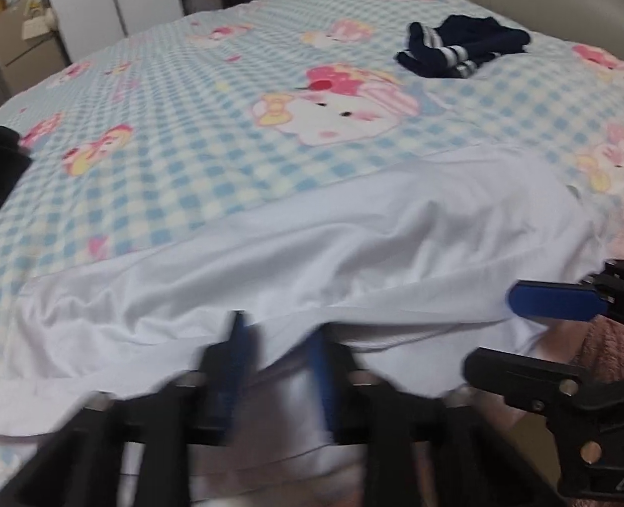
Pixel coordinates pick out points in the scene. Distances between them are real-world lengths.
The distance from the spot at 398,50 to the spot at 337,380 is 528 mm.
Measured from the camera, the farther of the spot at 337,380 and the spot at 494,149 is the spot at 494,149.
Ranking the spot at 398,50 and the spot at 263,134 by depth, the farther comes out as the spot at 398,50.
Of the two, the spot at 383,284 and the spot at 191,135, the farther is the spot at 191,135.
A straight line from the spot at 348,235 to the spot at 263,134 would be 191 mm long.
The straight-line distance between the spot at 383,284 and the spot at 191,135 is 256 mm.
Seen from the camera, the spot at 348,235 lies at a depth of 140 mm.
